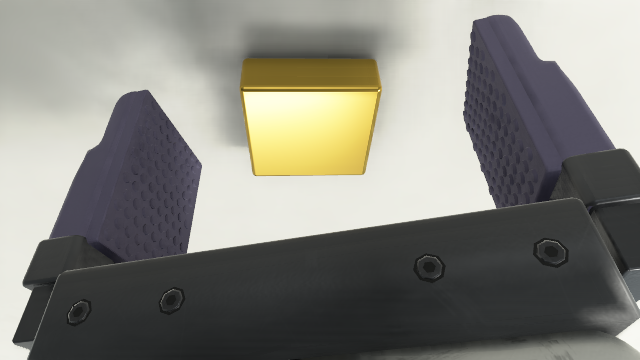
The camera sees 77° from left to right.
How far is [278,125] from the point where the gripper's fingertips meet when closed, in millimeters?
26

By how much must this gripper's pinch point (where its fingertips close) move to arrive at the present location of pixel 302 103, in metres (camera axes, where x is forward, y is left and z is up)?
(0.014, 0.005, 0.003)

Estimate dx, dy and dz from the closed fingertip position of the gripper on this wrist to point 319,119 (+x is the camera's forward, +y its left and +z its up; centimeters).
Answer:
(2.0, -0.1, -0.2)

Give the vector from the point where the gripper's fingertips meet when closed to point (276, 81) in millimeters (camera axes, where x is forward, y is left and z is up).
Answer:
(10, 13, 10)

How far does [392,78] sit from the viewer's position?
0.158 metres

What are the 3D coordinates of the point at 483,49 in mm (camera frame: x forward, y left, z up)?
(102, -42, 33)

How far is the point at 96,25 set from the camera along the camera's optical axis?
0.135 metres

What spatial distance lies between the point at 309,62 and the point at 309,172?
4.9 cm

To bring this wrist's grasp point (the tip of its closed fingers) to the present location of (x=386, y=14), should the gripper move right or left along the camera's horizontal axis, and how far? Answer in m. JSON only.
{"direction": "right", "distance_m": 0.024}

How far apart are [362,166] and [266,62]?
0.059 m

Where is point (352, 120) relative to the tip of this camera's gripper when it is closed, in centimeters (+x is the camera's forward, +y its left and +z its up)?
(2.1, -1.4, -0.2)

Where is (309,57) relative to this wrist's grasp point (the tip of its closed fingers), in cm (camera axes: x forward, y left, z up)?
(2.0, 0.2, 2.1)

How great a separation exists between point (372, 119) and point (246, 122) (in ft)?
0.154

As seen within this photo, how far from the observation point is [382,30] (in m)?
0.141

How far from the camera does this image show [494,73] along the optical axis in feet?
0.318

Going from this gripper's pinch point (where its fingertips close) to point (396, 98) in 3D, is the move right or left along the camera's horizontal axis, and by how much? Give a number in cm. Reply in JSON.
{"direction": "right", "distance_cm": 3.3}

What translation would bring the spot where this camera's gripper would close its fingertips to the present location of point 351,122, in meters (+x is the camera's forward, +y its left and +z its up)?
(0.022, -0.013, -0.003)

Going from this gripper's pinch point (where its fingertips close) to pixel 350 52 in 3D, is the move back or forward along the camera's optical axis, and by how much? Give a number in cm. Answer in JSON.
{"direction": "forward", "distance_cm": 1.9}

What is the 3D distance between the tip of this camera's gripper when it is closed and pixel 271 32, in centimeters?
3.3

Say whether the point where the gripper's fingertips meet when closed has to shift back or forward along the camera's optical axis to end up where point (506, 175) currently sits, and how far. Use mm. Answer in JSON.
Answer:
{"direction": "back", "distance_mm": 29}
